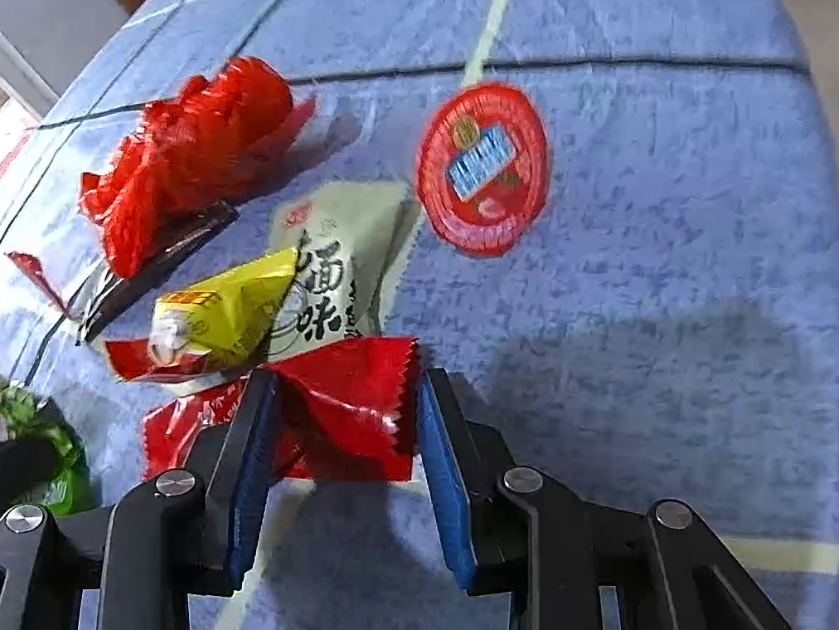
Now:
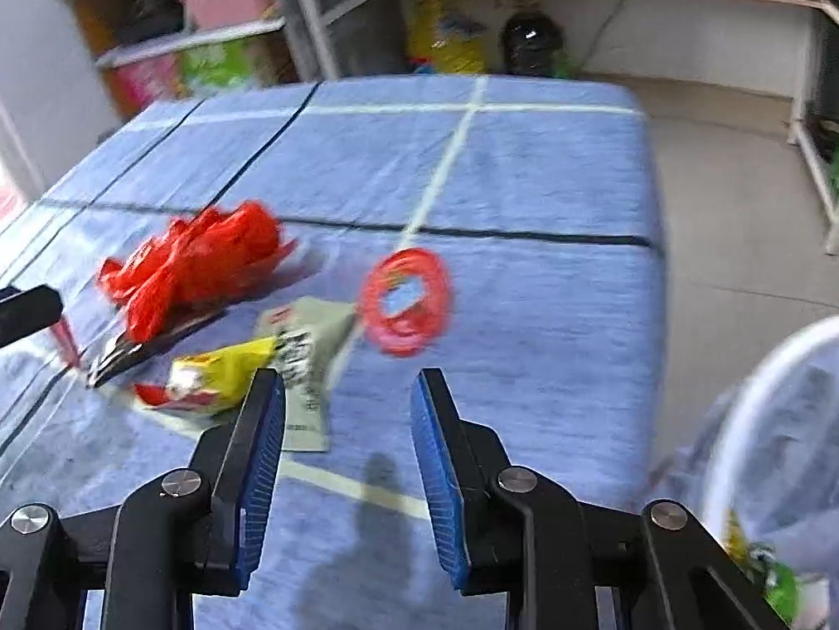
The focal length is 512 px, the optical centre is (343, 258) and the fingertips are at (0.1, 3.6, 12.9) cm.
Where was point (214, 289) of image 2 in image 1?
[209, 187]
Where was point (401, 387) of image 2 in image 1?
[487, 307]
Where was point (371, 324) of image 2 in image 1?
[435, 213]
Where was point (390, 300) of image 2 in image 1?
[461, 169]
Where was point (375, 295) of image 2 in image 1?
[437, 164]
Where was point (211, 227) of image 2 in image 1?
[193, 101]
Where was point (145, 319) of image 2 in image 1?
[127, 244]
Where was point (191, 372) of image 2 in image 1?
[172, 320]
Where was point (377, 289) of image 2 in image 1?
[439, 154]
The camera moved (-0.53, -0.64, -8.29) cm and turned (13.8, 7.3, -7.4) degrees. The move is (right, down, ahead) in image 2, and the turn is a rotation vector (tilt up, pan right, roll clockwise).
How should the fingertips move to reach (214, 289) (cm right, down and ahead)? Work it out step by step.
Same point in image 1: (209, 187)
Lens distortion: small
Without the rotation = (209, 187) rotated by (-13.8, -7.3, 7.4) degrees = (141, 289)
Disparity in x = 141 - 214 = -73 px
Pixels from centre = 141 - 343 = -202 px
Depth = (focal length · move right - pixels from centre · move ahead) / disparity = (512 · (-0.53) - (-202) · (-8.29)) / (-73) = (-271.36 - 1674.58) / (-73) = -1945.94 / (-73) = 26.7 cm
Right of the camera ≈ -6.9 cm
Down from the camera ≈ 1.6 cm
Offset = (right, down, depth) - fingertips = (-6.9, 1.6, 26.7) - (0.1, 3.6, 12.9) = (-7.0, -2.0, 13.8) cm
Between the fingers? no
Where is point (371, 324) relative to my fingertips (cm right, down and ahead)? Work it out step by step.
Same point in image 1: (435, 213)
Lens distortion: too large to triangulate
Estimated depth ≈ 21.6 cm
Right of the camera = (x - centre x) · depth / focal length = (371 - 343) · 21.6 / 512 = 1.2 cm
Down from the camera = (y - centre y) · depth / focal length = (324 - 258) · 21.6 / 512 = 2.8 cm
Offset = (right, down, depth) - fingertips = (1.2, 2.8, 21.6) - (0.1, 3.6, 12.9) = (1.1, -0.8, 8.7) cm
Between the fingers? no
